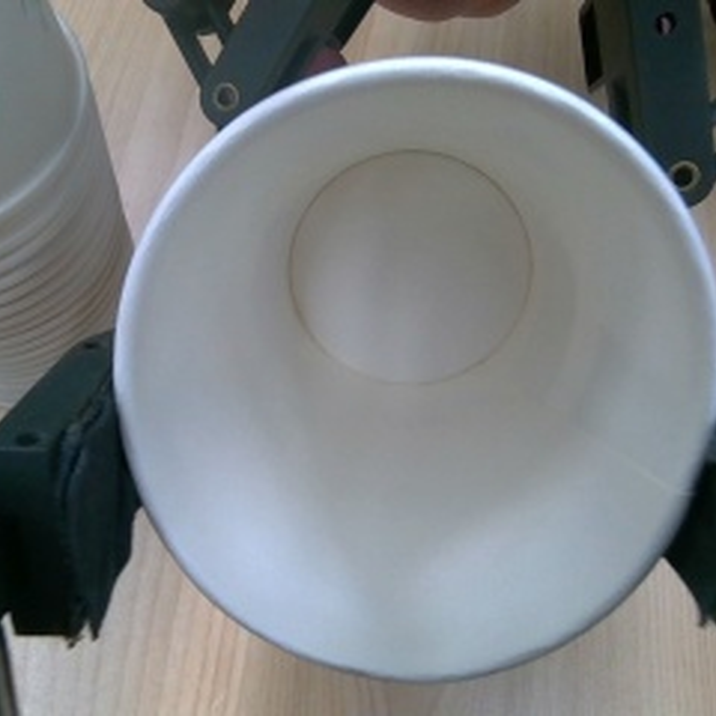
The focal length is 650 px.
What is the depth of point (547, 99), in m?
0.067
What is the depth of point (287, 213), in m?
0.114
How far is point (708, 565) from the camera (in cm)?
7.9
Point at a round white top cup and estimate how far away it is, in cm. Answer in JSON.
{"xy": [422, 329], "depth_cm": 14.0}
